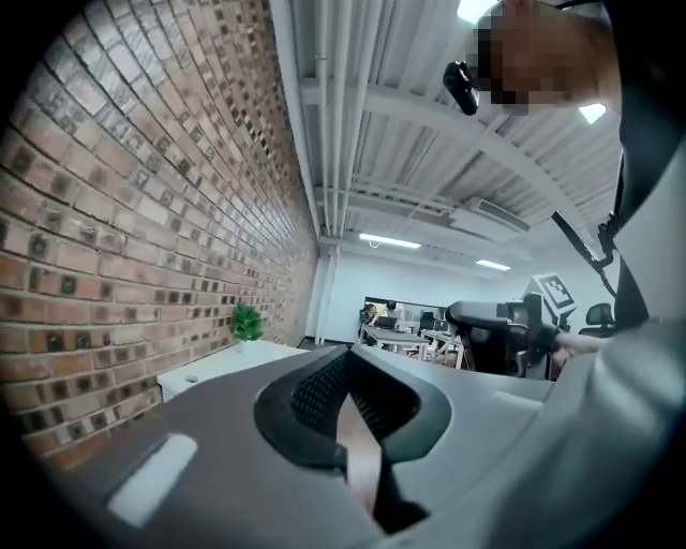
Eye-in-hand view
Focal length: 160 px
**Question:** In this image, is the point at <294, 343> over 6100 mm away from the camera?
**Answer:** No.

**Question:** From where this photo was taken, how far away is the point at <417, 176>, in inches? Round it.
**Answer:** 79 in.

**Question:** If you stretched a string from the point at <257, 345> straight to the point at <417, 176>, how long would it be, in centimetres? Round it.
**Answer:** 265 cm.

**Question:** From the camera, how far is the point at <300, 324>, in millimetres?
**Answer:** 3016 mm.

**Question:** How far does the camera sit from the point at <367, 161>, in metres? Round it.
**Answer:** 1.94 m.

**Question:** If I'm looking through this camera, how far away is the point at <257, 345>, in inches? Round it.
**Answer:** 37 in.

